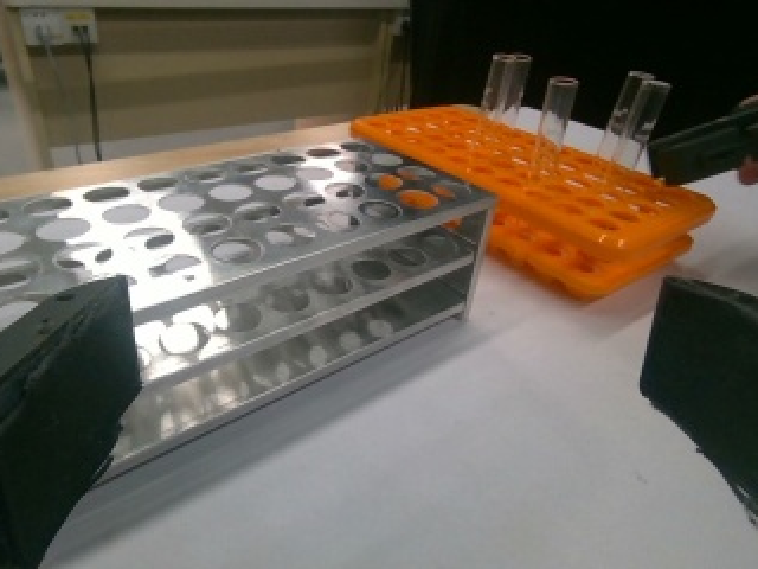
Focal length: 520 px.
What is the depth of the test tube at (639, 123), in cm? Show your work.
Physical size ≈ 5.5 cm
Edges: (622, 165), (658, 80)
Size in the image = √((658 - 622)² + (165 - 80)²) = 92 px
Distance from the camera = focal length · physical size / size in the image = 520 · 5.5 / 92 = 31.1 cm
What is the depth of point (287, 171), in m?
0.255
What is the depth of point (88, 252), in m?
0.181
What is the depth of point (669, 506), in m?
0.195
